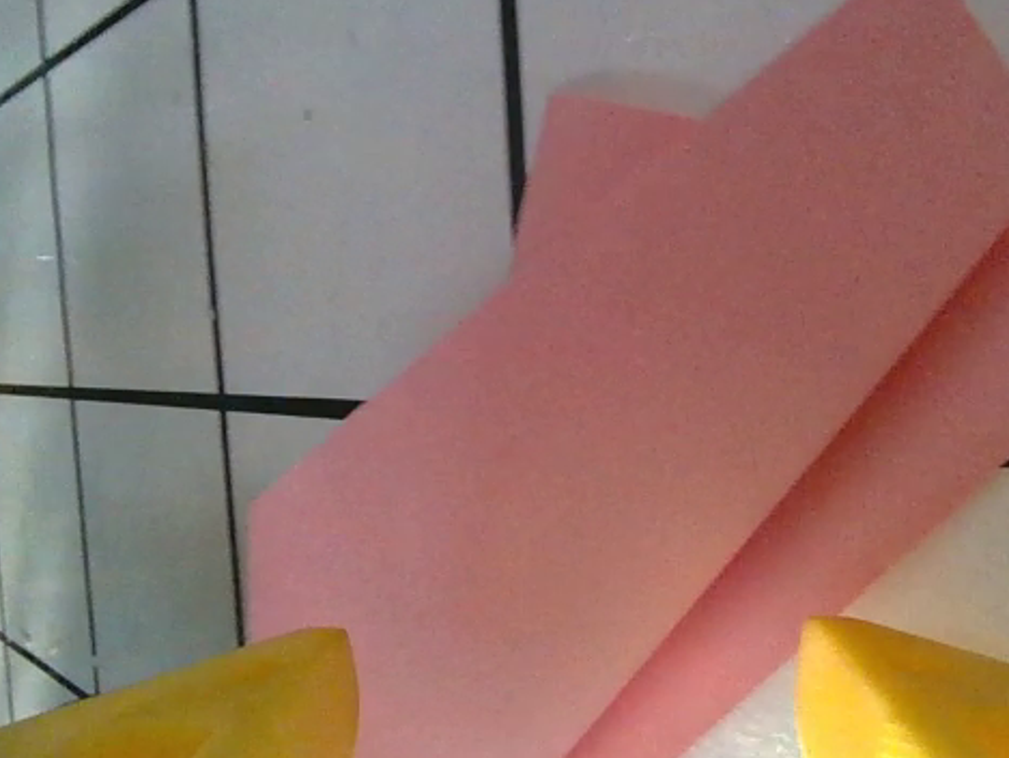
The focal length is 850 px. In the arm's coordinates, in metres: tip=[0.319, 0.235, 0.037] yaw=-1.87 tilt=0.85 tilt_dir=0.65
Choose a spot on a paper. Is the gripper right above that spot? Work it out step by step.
Paper: pixel (517, 517)
Going straight down, the gripper lands at: (685, 618)
Gap right in the image ~ -0.028 m
Gap up in the image ~ 0.010 m
Image right, in the arm's axes = (cos(yaw), sin(yaw)) = (cos(-1.87), sin(-1.87)) = (-0.295, -0.956)
Image up, in the arm's axes = (-sin(yaw), cos(yaw)) = (0.956, -0.295)
Move = gap right * image right + gap up * image up = -0.028 * (-0.295, -0.956) + 0.010 * (0.956, -0.295) = (0.018, 0.024) m
Target = tip + move = (0.319, 0.235) + (0.018, 0.024) = (0.337, 0.259) m
Length of the move = sqrt(0.018**2 + 0.024**2) = 0.030 m
Lined up (within 0.02 m)? 0.030 >= 0.02, so no
